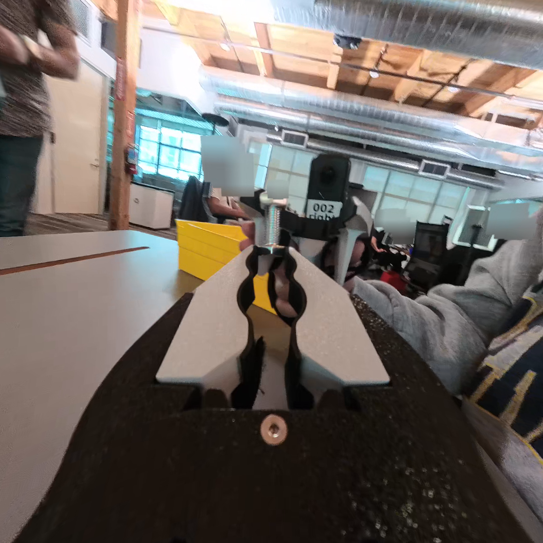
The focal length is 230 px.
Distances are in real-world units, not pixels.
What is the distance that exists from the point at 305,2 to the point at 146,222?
372.0 centimetres

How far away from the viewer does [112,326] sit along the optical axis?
0.255 m

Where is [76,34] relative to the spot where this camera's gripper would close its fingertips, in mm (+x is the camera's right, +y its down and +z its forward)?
(-825, -987, 811)

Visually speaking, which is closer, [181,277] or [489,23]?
[181,277]

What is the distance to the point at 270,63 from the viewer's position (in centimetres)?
415.9

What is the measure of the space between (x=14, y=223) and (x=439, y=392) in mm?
1662

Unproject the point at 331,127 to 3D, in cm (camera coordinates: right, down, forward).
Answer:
(126.0, -301.5, 477.6)

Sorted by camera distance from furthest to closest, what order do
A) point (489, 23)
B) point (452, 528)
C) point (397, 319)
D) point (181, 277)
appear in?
point (489, 23)
point (181, 277)
point (397, 319)
point (452, 528)

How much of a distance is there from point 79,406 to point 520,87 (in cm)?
510.8

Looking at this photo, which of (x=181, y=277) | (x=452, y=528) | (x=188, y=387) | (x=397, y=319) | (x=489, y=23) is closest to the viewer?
(x=452, y=528)

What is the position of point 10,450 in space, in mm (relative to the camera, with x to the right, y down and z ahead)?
(-148, 101, 129)

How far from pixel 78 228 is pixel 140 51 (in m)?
3.284

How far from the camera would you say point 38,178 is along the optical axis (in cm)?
329.2

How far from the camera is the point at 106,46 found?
3.695 metres

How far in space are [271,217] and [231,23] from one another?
510.3cm

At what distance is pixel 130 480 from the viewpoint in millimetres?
43

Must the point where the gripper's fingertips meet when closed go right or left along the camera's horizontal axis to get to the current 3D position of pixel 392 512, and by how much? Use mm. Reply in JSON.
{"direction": "right", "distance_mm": 20}

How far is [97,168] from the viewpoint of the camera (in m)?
4.228

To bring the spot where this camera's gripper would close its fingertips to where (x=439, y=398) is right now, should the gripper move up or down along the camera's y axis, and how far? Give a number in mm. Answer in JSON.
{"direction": "down", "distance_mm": 48}

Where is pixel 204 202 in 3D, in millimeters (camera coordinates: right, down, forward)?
(-583, -593, 1970)

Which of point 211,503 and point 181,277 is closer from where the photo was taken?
point 211,503

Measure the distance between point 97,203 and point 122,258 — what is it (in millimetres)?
5151

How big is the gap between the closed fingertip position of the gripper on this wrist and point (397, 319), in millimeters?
228

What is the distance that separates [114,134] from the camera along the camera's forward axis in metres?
2.991

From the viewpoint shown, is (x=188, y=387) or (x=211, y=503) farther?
(x=188, y=387)

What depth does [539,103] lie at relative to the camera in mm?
3171

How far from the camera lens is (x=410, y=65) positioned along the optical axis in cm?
355.0
